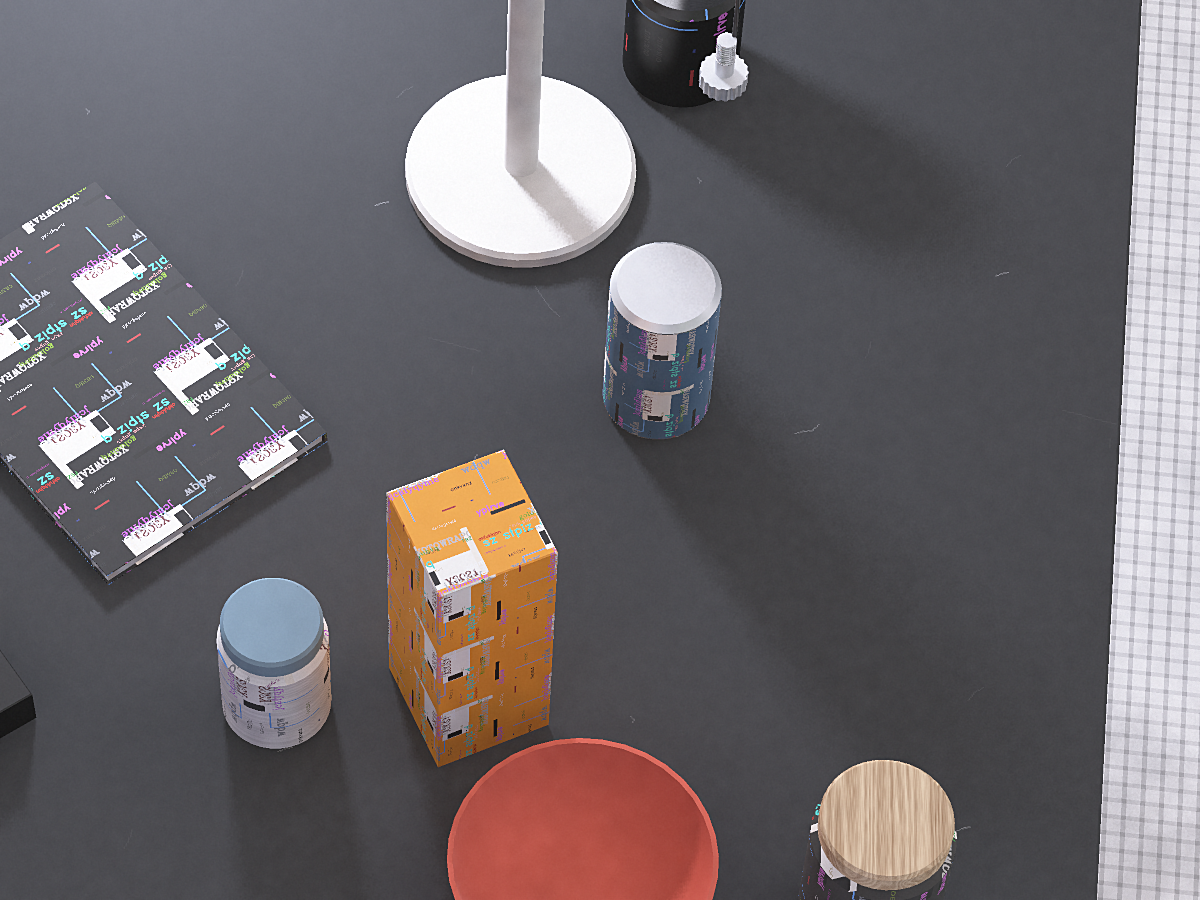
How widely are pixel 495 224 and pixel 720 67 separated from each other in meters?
0.217

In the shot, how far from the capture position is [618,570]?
2.365m

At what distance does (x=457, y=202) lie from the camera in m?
2.490

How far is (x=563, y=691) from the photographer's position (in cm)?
232.0

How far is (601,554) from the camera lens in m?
2.371

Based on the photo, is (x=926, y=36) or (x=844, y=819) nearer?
(x=844, y=819)

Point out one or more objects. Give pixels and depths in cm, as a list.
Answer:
- book (128,389): 240.8 cm
- jar (880,836): 212.6 cm

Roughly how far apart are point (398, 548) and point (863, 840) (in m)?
0.301

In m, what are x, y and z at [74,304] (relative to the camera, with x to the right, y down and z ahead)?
(-0.323, -0.089, 2.440)

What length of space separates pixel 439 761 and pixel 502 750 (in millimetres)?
39

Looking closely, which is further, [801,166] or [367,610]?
[801,166]

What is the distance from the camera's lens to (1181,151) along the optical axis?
12.212ft

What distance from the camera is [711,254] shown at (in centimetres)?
249.2

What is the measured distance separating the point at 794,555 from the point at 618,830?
0.218m

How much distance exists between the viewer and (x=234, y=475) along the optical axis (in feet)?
7.802

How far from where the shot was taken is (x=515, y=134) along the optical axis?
246.6cm

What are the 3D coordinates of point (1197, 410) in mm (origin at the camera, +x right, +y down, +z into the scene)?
(537, -35, 3566)

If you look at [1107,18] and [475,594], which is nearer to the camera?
[475,594]
